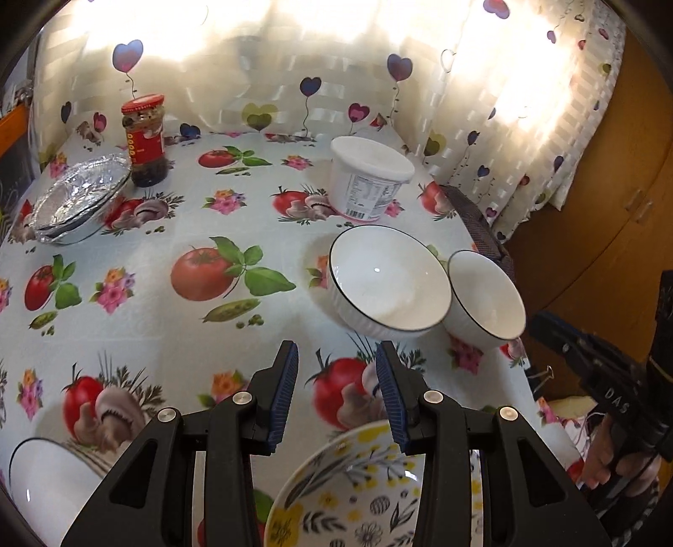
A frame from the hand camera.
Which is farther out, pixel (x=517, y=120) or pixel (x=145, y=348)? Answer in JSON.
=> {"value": "pixel (x=517, y=120)"}
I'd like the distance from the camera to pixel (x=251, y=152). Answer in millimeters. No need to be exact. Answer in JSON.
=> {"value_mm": 408}
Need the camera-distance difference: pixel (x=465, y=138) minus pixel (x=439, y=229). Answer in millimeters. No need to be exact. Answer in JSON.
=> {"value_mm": 131}
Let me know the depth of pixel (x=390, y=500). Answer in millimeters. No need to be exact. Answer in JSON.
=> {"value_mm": 147}
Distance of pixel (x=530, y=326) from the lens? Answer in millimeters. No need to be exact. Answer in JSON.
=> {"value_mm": 151}
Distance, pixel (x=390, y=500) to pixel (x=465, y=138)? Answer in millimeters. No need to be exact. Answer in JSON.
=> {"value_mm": 705}
